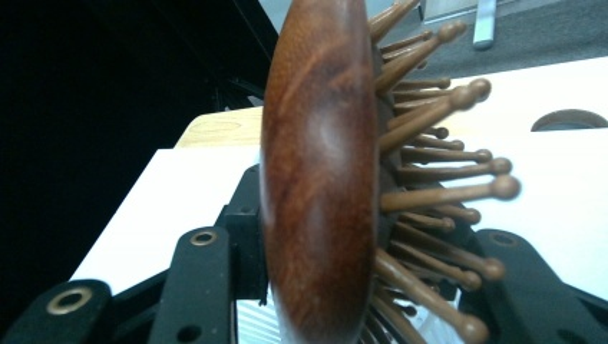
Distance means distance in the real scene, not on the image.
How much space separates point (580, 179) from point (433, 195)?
22.2 cm

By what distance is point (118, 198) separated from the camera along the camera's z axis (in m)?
1.152

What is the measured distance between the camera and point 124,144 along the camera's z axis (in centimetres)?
114.4

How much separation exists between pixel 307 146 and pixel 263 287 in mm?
45

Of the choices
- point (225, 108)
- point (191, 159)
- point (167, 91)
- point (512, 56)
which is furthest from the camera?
point (225, 108)

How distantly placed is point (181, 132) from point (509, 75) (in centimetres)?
126.0

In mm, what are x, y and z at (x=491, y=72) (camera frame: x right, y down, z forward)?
(616, -326, 1016)

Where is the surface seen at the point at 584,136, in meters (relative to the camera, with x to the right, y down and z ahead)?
(0.204, -0.025, 0.225)

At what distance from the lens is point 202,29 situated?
1.231m

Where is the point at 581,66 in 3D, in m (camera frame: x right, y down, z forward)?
(0.247, -0.093, 0.275)

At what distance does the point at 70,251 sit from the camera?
104.6 cm

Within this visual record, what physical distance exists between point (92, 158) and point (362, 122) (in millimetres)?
1251

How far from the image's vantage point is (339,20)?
0.058m

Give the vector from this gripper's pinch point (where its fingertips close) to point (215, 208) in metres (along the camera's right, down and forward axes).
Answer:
(-0.115, 0.038, 0.265)

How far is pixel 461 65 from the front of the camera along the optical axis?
1.095m

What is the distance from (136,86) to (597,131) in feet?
4.223

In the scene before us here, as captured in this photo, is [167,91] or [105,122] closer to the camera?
[105,122]

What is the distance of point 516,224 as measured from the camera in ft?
0.699

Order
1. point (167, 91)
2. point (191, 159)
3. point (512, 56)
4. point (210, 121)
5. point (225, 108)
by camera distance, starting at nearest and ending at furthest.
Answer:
point (191, 159), point (210, 121), point (512, 56), point (167, 91), point (225, 108)

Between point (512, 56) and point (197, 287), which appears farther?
point (512, 56)

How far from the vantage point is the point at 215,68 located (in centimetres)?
132.2

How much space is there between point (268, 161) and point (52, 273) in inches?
50.76

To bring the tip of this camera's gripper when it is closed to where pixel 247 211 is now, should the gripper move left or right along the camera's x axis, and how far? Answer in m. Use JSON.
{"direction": "left", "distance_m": 0.024}

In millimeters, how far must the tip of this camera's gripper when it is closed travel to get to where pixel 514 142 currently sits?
211

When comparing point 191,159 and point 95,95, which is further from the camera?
point 95,95

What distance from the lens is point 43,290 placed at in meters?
0.994

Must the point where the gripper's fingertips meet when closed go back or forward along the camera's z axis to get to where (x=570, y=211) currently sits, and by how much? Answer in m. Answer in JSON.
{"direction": "forward", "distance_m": 0.091}
